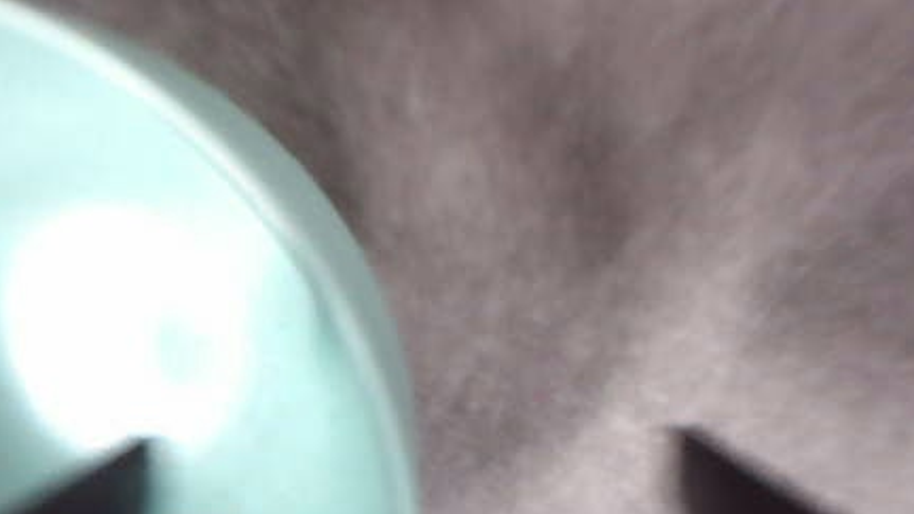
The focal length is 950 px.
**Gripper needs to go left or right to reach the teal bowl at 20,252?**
left

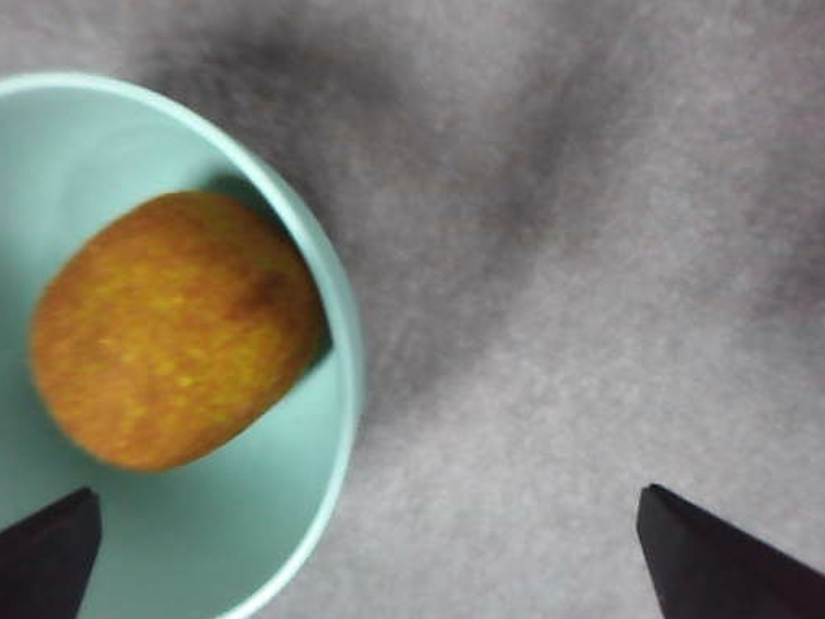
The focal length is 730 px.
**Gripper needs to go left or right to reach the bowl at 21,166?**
left

